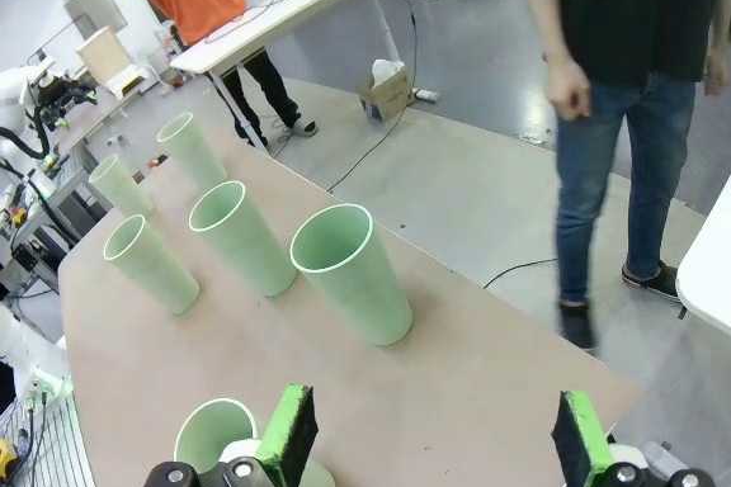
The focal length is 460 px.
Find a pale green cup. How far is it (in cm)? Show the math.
Location: (357, 261)
Endpoints: (332, 301), (384, 249)
Apparent size = sqrt((384 - 332)**2 + (301 - 249)**2) = 74 px
True size ~ 7.4 cm
Distance from the camera = focal length * true size / apparent size = 460 * 7.4 / 74 = 46.0 cm
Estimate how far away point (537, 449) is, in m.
0.407
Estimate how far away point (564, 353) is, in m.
0.462
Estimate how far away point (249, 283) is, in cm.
63.7
